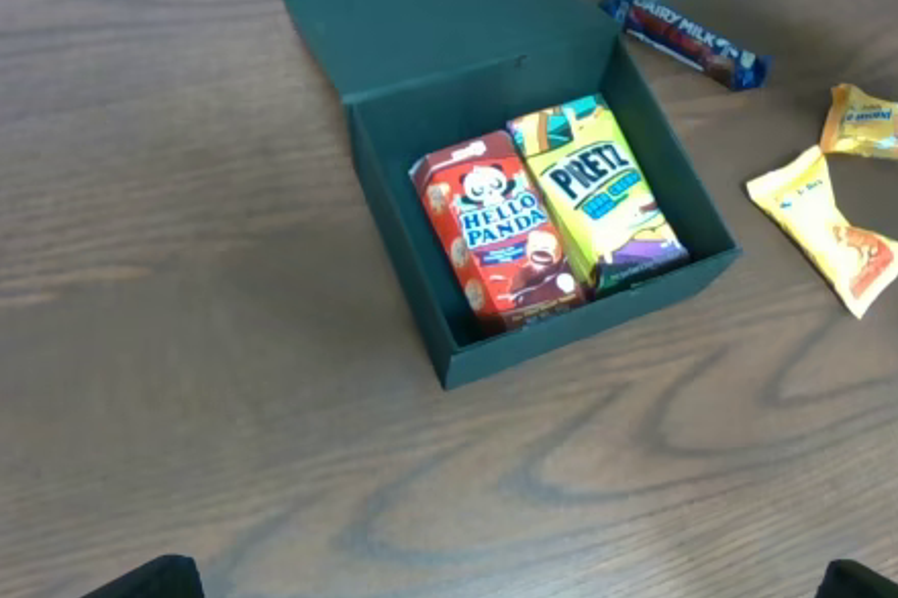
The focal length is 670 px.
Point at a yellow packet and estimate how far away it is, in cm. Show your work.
Location: (858, 258)
Edges: (782, 169), (886, 287)
Size in the image = √((886 − 782)² + (287 − 169)²) = 157 px
Physical size ≈ 11.9 cm
Depth = focal length × physical size / size in the image = 670 × 11.9 / 157 = 50.8 cm
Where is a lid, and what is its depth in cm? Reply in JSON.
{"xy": [390, 37], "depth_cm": 45.3}
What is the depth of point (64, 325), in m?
0.432
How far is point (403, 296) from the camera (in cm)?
46.5
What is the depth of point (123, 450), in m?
0.414
